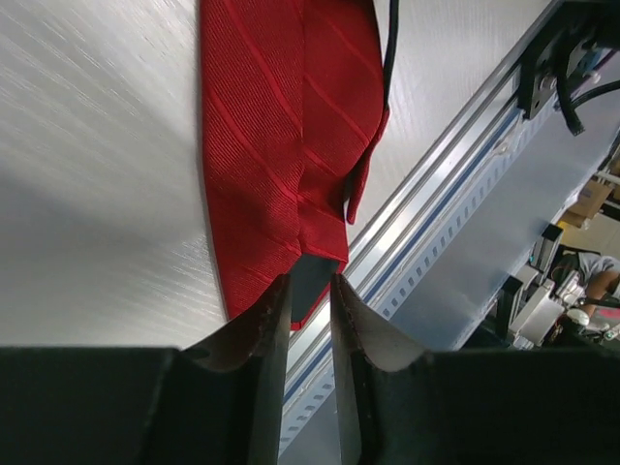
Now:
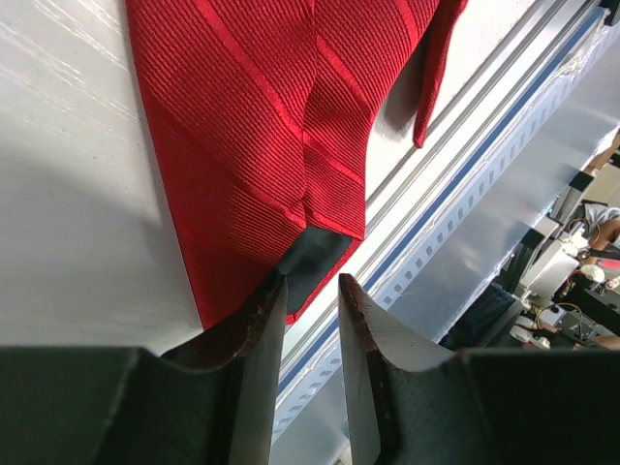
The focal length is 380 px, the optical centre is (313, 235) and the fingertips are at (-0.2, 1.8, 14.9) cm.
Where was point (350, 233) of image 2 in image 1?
[336, 258]
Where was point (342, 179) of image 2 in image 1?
[327, 221]
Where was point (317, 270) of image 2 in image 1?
[314, 286]
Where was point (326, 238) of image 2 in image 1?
[318, 263]
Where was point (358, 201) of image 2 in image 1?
[341, 235]
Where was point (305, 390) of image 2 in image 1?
[302, 411]
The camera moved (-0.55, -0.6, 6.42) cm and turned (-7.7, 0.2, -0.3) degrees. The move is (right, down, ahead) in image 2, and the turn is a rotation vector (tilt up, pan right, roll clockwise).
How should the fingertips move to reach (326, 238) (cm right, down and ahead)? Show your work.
Match in image 1: (318, 263)
Lens distortion: too large to triangulate
Depth ≈ 14.6 cm
Right of the camera = (x - centre x) * depth / focal length = (326 - 313) * 14.6 / 380 = 0.5 cm
Down from the camera = (y - centre y) * depth / focal length = (238 - 235) * 14.6 / 380 = 0.1 cm
From the fingertips = (right, down, depth) - fingertips = (0.5, 0.1, 14.6) - (-0.2, 1.8, 14.9) = (0.7, -1.7, -0.3) cm
Is that point where the fingertips would close? maybe
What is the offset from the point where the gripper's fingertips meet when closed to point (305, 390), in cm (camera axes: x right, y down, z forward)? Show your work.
Match in image 1: (302, 411)
Lens distortion: small
Without the rotation = (302, 411) rotated by (7.7, -0.2, 0.3) degrees = (301, 352)
Disparity in y = 352 - 390 = -38 px
Pixels from centre = 352 - 235 = 117 px
Depth = (focal length * move down - pixels from centre * move ahead) / disparity = (380 * (-0.6) - 117 * 6.42) / (-38) = (-228 - 751.14) / (-38) = -979.14 / (-38) = 25.8 cm
Right of the camera = (x - centre x) * depth / focal length = (305 - 313) * 25.8 / 380 = -0.5 cm
Down from the camera = (y - centre y) * depth / focal length = (390 - 235) * 25.8 / 380 = 10.5 cm
From the fingertips = (right, down, depth) - fingertips = (-0.5, 10.5, 25.8) - (-0.2, 1.8, 14.9) = (-0.3, 8.7, 10.9) cm
Is that point where the fingertips would close? no
